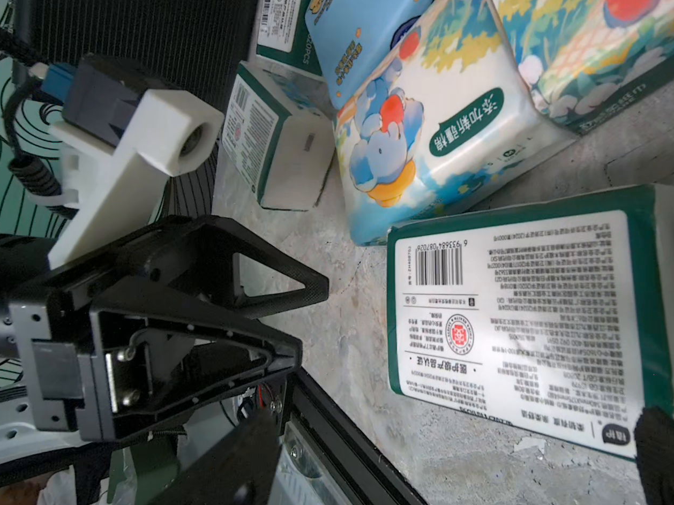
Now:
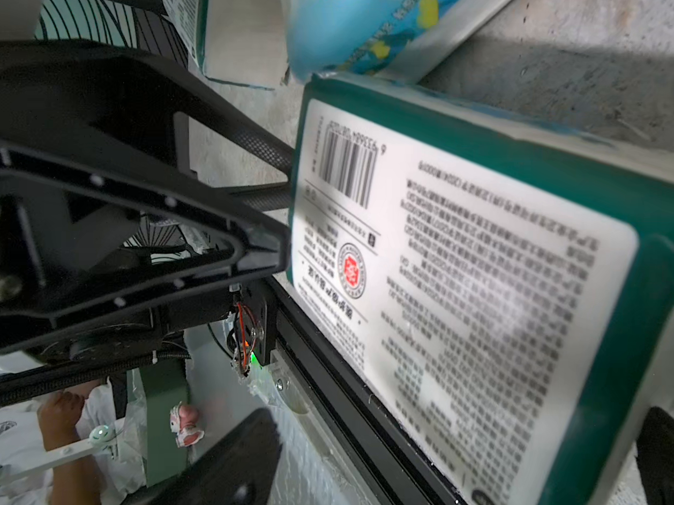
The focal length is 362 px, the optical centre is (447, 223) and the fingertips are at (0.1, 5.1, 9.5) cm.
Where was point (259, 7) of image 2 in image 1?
[306, 160]
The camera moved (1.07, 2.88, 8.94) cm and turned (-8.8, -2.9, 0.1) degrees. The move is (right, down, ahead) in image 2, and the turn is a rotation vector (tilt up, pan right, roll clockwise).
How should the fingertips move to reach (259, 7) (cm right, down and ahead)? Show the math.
In image 1: (306, 160)
Lens distortion: small, but non-square pixels can throw off triangulation
Estimated depth ~ 23.2 cm
Right of the camera ~ -12.2 cm
Down from the camera ~ -12.9 cm
Offset = (right, down, depth) - fingertips = (-12.2, -12.9, 23.2) - (0.1, 5.1, 9.5) = (-12.3, -18.0, 13.7) cm
Between the fingers? no
